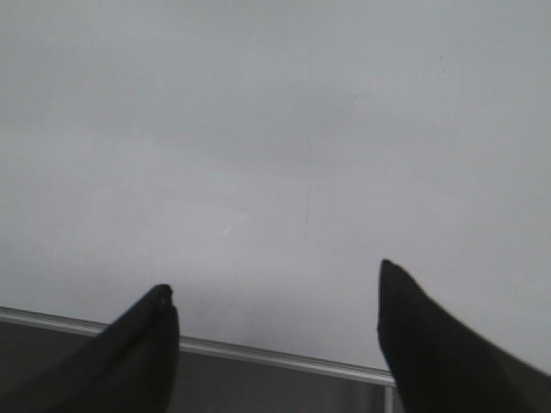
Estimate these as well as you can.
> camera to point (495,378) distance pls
Approx. 68 millimeters
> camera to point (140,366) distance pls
Approx. 87 millimeters
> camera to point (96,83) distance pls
Approx. 287 millimeters
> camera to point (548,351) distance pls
Approx. 369 millimeters
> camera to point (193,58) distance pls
Approx. 274 millimeters
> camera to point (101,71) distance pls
Approx. 284 millimeters
